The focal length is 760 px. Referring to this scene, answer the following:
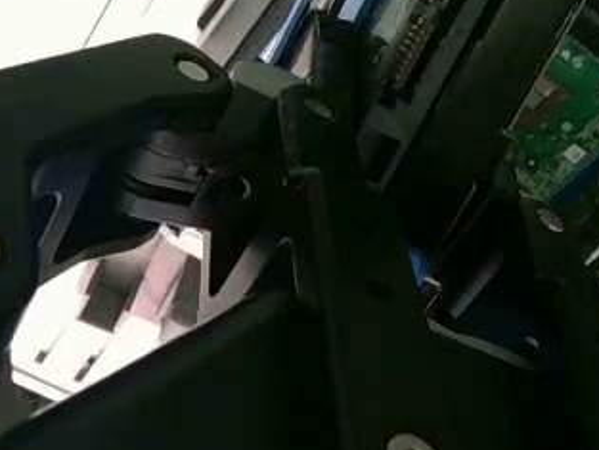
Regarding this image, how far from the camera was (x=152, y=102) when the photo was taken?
0.328 ft

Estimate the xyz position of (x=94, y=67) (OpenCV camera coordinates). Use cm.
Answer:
(-2.7, -2.1, 10.0)

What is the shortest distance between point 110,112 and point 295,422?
4.5cm

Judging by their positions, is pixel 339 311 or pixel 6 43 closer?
pixel 339 311

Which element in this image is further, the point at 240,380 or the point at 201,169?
the point at 201,169

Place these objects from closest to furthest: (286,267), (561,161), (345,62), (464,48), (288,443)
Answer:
(288,443), (286,267), (464,48), (345,62), (561,161)

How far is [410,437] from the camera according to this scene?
69mm

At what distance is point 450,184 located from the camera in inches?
4.77

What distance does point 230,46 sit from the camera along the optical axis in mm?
520

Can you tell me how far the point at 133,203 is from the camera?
0.11 metres

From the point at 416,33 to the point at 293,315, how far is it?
0.185 ft

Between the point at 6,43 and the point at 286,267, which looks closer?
the point at 286,267

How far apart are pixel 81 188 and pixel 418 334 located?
0.153 feet

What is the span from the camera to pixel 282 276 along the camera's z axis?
0.09 metres

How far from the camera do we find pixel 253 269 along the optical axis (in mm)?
99

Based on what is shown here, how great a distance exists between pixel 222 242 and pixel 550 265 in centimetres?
4.7

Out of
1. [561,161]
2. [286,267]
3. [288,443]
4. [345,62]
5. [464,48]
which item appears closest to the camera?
[288,443]

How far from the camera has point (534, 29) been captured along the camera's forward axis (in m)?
0.11

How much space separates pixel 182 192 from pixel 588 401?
0.199 ft

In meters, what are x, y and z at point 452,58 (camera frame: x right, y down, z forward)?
(0.024, -0.026, 0.116)

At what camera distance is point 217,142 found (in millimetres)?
111

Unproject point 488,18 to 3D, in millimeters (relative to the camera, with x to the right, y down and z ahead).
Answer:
(29, -32, 113)
